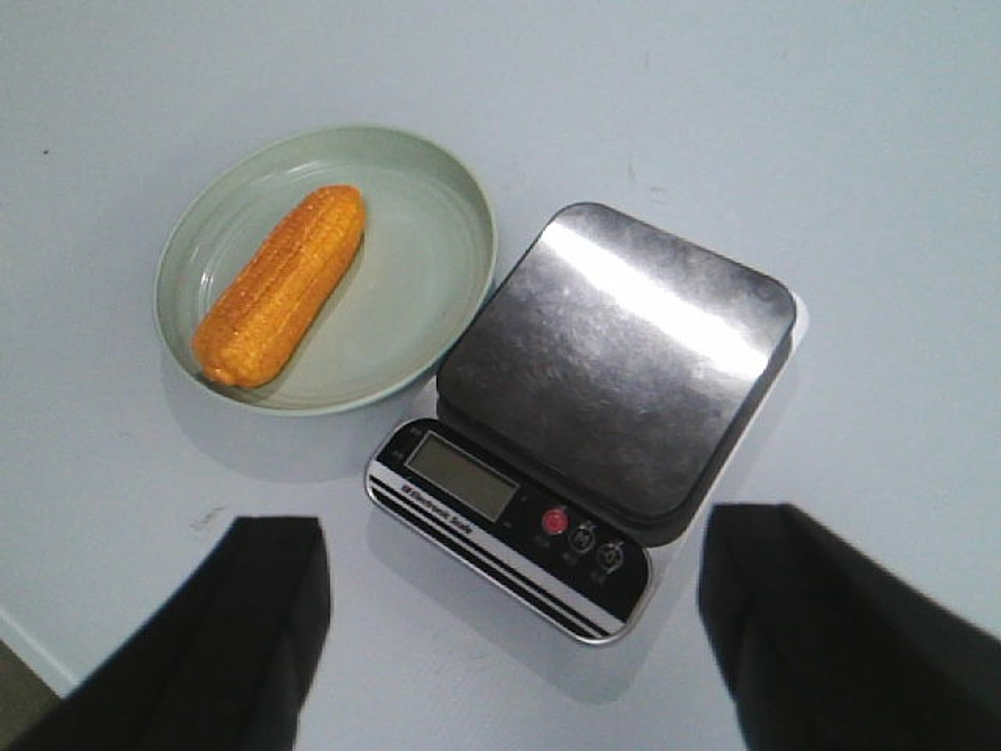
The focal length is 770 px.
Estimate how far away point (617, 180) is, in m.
0.470
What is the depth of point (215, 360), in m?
0.395
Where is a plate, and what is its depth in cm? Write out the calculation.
Position in the image: (415, 285)
Edges: (207, 389), (445, 151)
Apparent size = sqrt((445 - 207)**2 + (389 - 151)**2) = 337 px
Physical size ~ 19.3 cm
Depth = focal length * physical size / apparent size = 770 * 19.3 / 337 = 44.1 cm
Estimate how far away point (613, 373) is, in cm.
36.6
